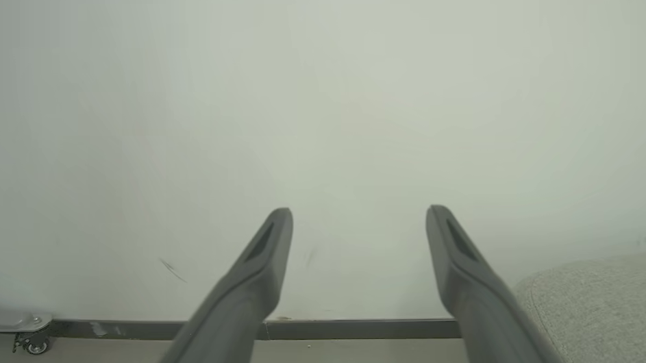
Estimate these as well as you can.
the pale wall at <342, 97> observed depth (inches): 20
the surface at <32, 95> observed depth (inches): 22
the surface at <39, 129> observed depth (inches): 23
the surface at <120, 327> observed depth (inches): 28
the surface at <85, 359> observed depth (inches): 26
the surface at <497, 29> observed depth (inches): 18
